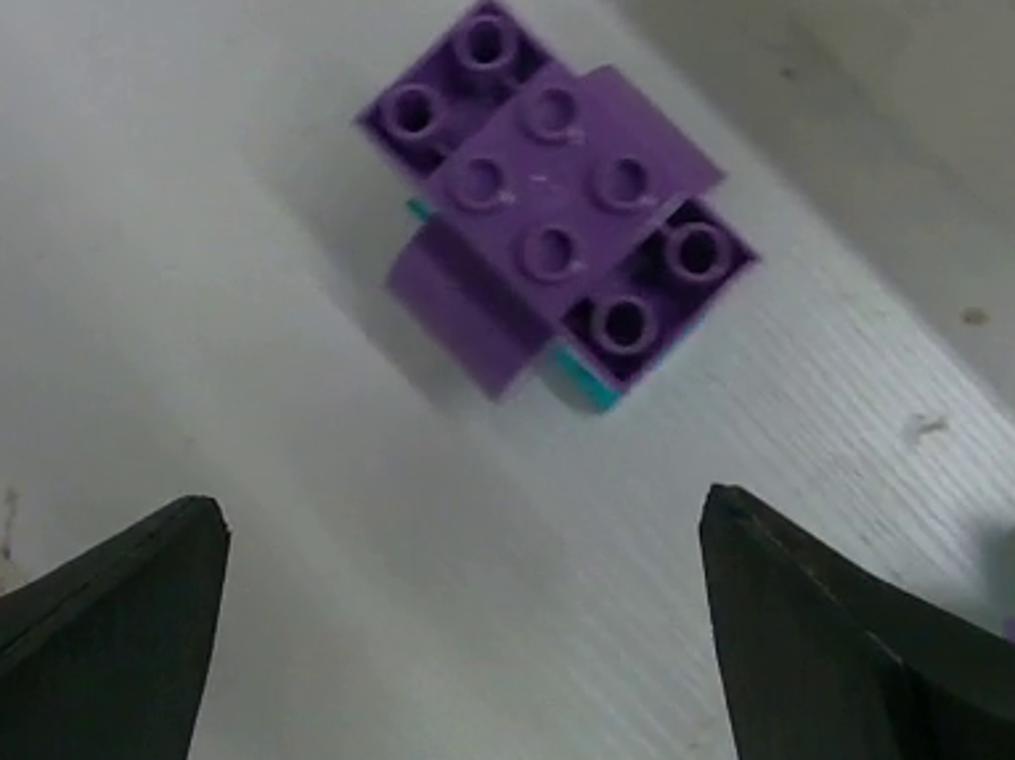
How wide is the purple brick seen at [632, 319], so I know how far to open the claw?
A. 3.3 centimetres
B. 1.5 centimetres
B. 1.5 centimetres
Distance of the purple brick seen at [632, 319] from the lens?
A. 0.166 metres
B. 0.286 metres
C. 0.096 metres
A. 0.166 metres
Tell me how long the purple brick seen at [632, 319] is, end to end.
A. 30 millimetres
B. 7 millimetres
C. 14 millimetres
A. 30 millimetres
